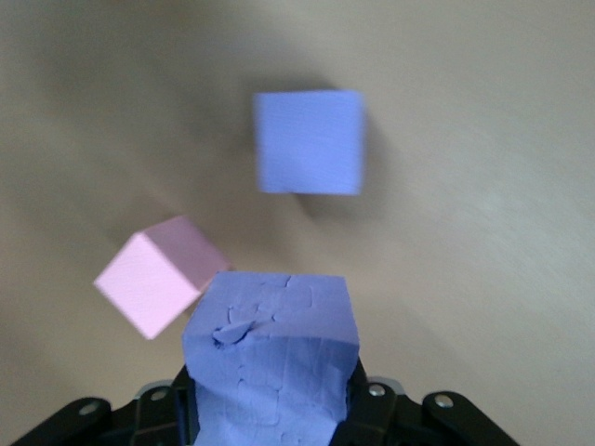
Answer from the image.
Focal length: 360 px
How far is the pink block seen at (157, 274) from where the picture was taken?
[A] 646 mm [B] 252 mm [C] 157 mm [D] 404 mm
B
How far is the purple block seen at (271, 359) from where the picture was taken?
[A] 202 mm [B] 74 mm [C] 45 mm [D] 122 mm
D
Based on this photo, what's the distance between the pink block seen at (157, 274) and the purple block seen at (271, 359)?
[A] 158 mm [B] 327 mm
A
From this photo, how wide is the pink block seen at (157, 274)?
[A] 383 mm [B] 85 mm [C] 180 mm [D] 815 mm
B
